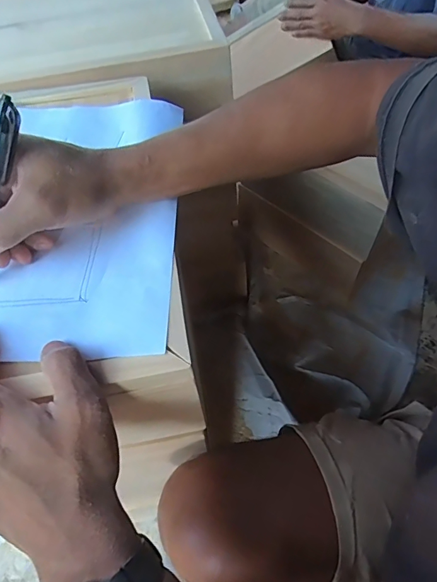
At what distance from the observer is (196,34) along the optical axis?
0.501 meters

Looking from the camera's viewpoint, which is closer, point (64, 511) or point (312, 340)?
point (64, 511)

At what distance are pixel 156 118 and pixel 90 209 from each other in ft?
0.565

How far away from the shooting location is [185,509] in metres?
0.351

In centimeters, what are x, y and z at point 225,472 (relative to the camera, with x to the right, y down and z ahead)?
(0.6, 16.1, 36.6)

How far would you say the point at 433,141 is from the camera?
0.263 meters

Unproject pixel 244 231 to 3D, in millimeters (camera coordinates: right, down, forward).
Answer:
(64, -148, 1018)

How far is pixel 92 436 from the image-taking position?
0.243 meters

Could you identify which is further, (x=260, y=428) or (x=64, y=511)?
(x=260, y=428)

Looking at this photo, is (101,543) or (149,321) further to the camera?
(149,321)

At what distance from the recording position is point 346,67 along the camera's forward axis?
1.011 feet

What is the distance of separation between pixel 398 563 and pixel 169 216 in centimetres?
34.9

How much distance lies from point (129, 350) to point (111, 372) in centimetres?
1.8

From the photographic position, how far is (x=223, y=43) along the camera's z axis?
0.467 metres

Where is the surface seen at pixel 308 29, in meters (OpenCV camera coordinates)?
(0.203, -0.594, 0.929)

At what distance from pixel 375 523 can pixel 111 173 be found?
1.294 ft

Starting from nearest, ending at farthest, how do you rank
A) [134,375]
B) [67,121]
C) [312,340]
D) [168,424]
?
1. [134,375]
2. [168,424]
3. [67,121]
4. [312,340]

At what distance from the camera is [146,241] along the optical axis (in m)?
0.326

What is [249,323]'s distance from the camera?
0.876 metres

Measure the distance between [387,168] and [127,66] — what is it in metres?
0.329

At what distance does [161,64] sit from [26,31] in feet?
0.696

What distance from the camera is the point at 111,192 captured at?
308 mm

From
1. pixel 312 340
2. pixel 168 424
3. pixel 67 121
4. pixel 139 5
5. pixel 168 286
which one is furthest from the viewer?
pixel 312 340
